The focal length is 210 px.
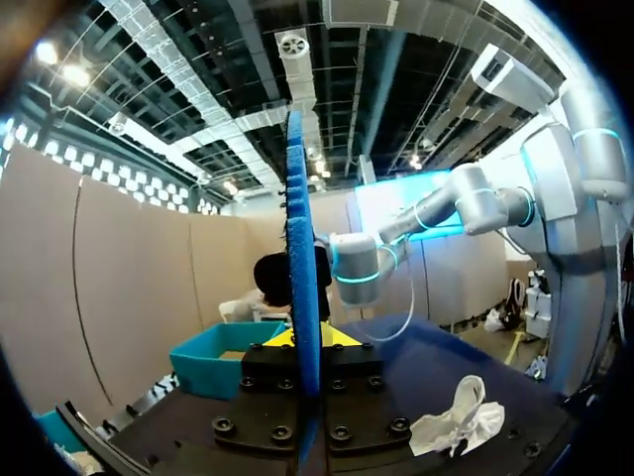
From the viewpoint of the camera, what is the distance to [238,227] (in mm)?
2841

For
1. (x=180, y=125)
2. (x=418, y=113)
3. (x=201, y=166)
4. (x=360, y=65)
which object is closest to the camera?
(x=360, y=65)

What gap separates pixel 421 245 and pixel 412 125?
15.869 feet

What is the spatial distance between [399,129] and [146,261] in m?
6.717

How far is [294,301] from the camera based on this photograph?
2.79 inches

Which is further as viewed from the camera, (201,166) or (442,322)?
(201,166)

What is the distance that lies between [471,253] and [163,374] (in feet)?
11.956

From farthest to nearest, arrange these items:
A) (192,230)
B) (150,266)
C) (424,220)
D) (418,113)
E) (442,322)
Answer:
(418,113)
(192,230)
(442,322)
(150,266)
(424,220)

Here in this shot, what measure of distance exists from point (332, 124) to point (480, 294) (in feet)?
17.491

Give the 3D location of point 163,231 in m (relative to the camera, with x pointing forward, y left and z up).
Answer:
(1.797, 1.600, 0.122)

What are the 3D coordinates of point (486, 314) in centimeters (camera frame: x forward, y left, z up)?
(192.7, -224.0, -93.5)

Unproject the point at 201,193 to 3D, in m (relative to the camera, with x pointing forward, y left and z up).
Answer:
(6.558, 4.053, 1.757)

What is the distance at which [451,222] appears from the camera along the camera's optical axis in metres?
1.678

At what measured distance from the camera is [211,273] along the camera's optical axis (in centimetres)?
239.8

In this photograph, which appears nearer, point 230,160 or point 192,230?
point 192,230

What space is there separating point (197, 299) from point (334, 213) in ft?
6.508

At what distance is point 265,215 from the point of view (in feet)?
9.058

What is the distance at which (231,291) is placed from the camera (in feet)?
8.459

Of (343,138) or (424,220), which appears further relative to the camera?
(343,138)

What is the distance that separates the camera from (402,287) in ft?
7.118

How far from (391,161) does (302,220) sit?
7332 millimetres

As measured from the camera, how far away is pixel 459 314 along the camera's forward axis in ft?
6.642

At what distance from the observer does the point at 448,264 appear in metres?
2.080
